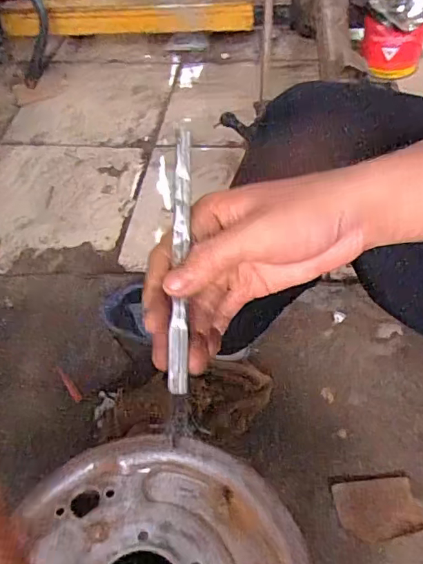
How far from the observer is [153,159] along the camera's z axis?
1.180 meters

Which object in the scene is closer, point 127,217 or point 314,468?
point 314,468

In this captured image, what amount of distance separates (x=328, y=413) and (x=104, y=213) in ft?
2.074

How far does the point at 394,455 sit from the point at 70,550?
17.22 inches

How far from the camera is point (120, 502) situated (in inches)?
18.94

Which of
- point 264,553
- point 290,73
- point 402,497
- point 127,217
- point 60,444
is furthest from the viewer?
point 290,73

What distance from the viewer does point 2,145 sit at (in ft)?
4.050

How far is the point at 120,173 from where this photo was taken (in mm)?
1153

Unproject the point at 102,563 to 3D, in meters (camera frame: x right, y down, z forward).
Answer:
(-0.100, 0.257, 0.448)

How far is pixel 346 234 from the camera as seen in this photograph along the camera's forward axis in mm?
276

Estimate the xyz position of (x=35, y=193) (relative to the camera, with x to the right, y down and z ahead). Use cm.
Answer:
(-39.7, -19.7, 112.3)

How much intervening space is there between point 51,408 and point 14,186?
1.931 feet

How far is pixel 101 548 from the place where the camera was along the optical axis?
0.456 meters

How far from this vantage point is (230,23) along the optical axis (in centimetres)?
136.1

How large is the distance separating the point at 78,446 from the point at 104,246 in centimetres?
42.3

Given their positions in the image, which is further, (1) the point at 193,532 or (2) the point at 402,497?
(2) the point at 402,497

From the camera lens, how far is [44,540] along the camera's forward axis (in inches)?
18.20

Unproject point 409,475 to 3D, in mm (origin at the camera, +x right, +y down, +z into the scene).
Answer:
(265, 259, 659)

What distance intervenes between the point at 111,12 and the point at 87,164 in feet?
1.494

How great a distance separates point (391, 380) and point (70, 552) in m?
0.507

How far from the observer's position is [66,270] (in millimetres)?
957

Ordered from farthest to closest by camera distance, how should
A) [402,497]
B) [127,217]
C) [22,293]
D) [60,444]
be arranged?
1. [127,217]
2. [22,293]
3. [60,444]
4. [402,497]

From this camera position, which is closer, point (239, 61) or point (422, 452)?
point (422, 452)
